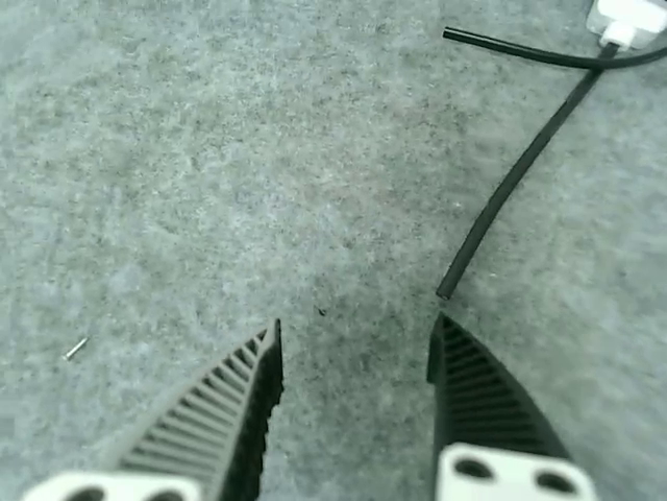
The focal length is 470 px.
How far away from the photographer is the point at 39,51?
192 mm

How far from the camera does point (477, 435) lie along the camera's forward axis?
0.086 metres

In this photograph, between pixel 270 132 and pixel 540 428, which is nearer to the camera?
pixel 540 428

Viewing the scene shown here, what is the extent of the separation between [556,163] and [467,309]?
7.1cm

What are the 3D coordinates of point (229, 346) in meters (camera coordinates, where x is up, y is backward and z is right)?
(-0.033, -0.165, -0.036)

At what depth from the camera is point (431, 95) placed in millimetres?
195

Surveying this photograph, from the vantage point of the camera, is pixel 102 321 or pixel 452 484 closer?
pixel 452 484

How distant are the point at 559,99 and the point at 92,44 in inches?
7.65

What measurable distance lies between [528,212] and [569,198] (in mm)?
18

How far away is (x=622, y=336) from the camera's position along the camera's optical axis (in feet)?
0.564

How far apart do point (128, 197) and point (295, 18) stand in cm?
10.3

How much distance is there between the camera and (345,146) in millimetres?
187

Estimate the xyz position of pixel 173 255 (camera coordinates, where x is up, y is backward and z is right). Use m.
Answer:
(-0.001, -0.172, -0.058)

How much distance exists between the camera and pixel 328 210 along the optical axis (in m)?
0.179

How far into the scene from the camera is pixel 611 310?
0.174m

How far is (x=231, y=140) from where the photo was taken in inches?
7.32

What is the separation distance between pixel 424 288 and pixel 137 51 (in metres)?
0.150

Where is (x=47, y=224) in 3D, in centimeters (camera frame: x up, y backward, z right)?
(1.0, -17.3, -10.4)

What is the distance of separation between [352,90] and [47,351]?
150 mm

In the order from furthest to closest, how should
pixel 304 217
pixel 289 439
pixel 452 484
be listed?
1. pixel 304 217
2. pixel 289 439
3. pixel 452 484

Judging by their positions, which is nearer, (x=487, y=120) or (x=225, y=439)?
(x=225, y=439)

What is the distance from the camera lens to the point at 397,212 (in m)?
0.180

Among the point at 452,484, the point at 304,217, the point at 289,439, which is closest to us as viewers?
the point at 452,484
